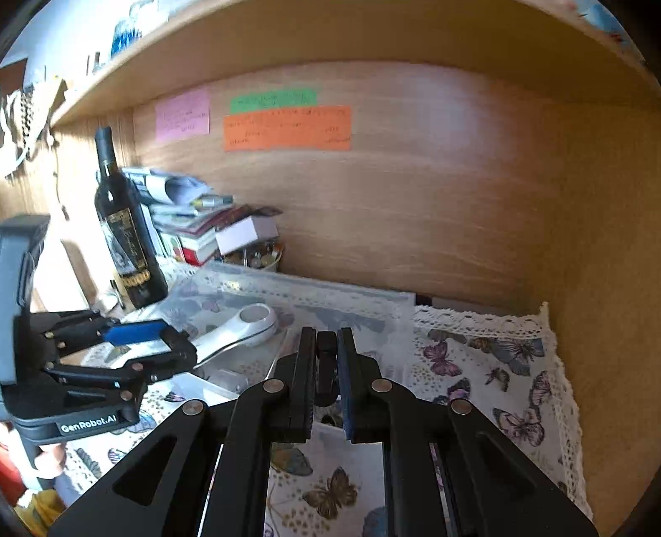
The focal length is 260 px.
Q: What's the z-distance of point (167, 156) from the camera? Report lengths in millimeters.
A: 391 mm.
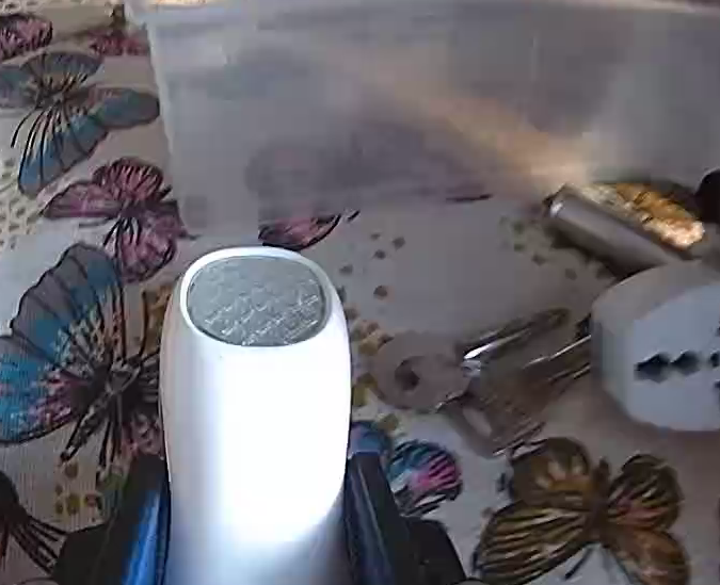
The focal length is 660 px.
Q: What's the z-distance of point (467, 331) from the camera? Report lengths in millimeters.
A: 170 mm.
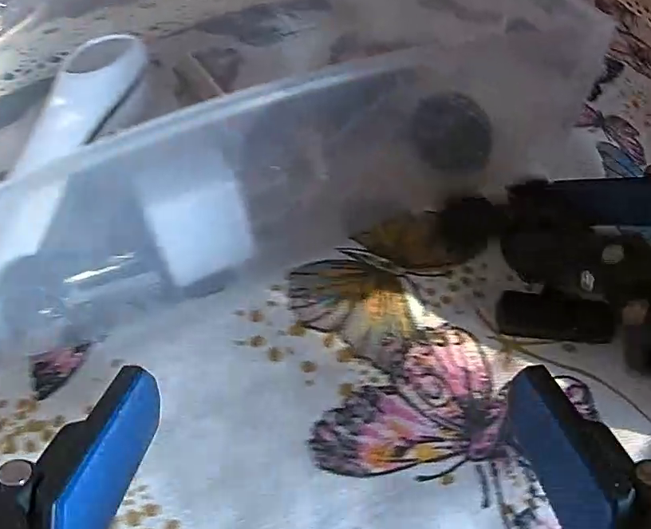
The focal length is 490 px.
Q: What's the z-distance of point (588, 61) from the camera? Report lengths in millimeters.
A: 152 mm.
